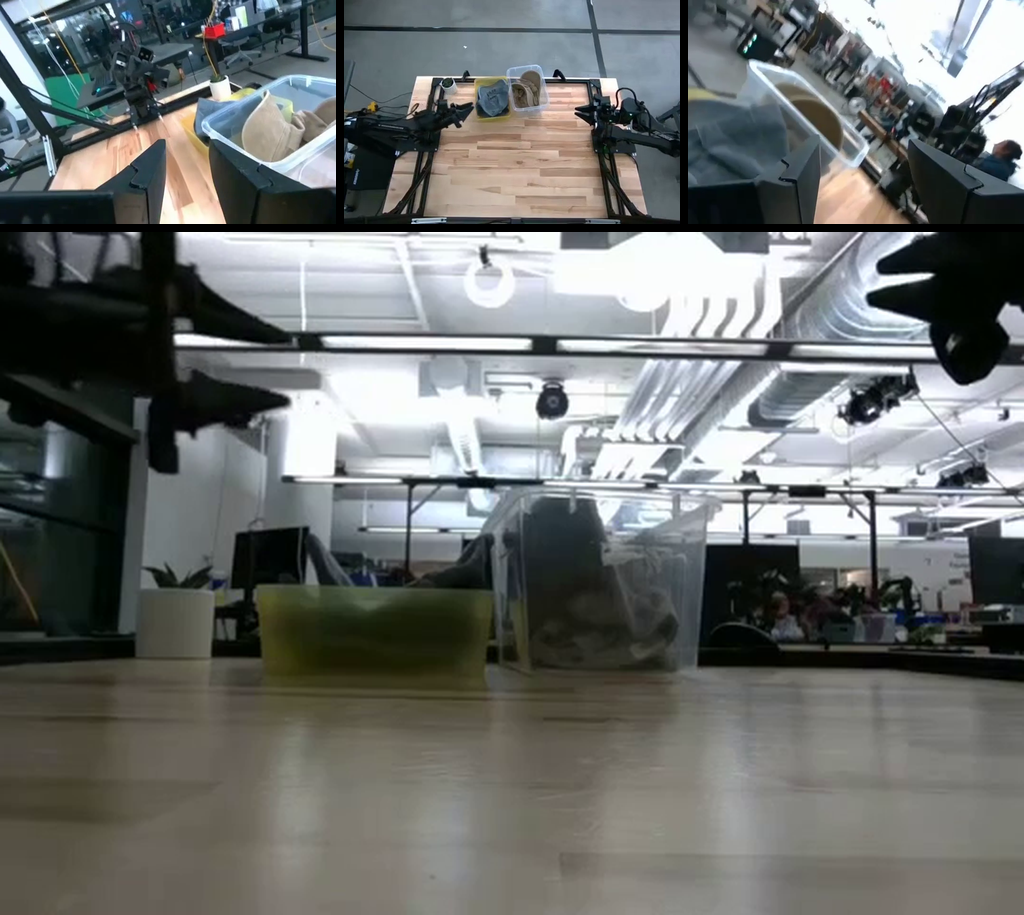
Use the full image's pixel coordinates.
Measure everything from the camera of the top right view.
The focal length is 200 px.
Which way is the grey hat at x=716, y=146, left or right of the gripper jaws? Left
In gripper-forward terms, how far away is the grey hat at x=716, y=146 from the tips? Roughly 14 cm
